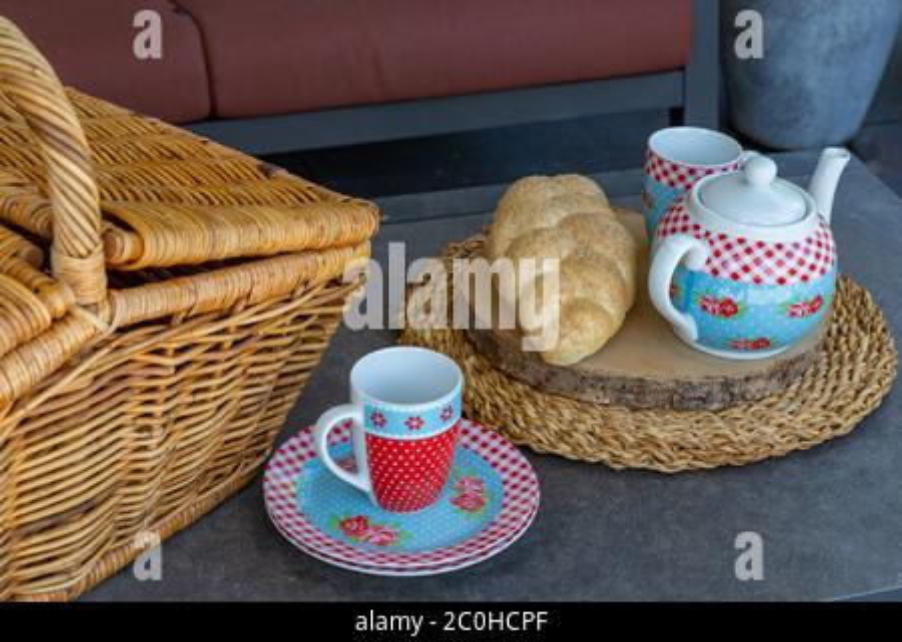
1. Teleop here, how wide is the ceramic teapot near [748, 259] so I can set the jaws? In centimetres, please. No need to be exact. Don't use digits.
eighteen centimetres
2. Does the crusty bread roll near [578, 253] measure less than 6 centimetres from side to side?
nope
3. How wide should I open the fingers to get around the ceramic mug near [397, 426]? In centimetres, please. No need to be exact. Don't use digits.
eleven centimetres
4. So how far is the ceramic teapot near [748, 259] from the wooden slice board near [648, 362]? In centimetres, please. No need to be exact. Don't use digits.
eleven centimetres
